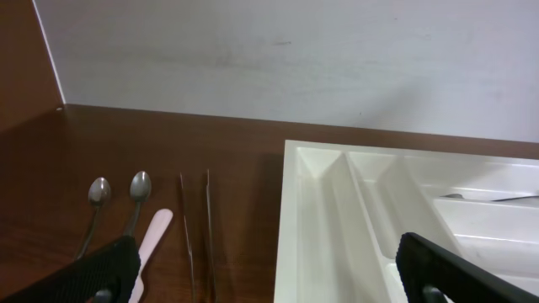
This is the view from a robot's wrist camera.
- Should the gripper head left in the camera's view if it wants to get sideways closer to the white plastic spoon at pixel (162, 219)?
- yes
- Suppose a robot drags the metal spoon at pixel (99, 188) a little to the left. Relative to the image, is that toward the centre or away from the centre?
- away from the centre
- Would turning the camera left swing it toward or away from the metal spoon at pixel (99, 188)?
- toward
